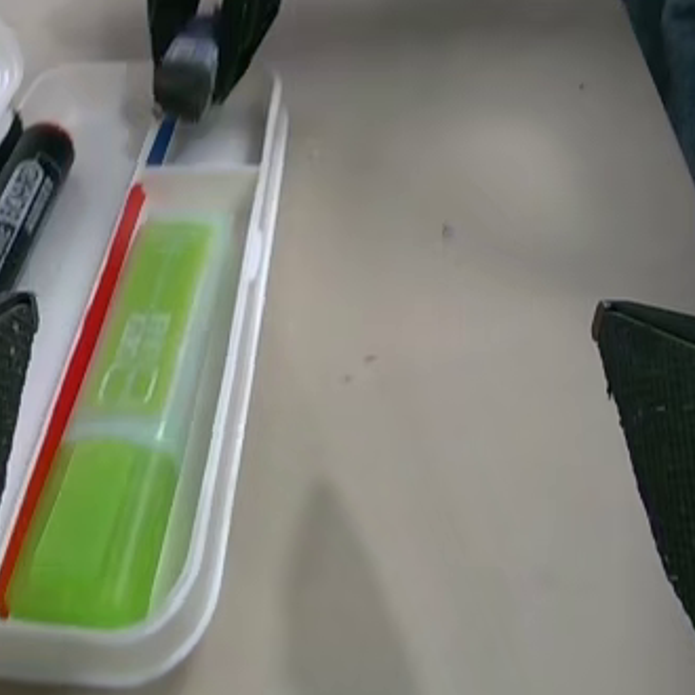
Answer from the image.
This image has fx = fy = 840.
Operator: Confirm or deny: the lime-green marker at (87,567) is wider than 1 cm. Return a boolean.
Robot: true
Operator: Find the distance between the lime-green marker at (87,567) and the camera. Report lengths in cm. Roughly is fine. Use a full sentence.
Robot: Along the camera's viewing axis, the lime-green marker at (87,567) is 15 cm out.
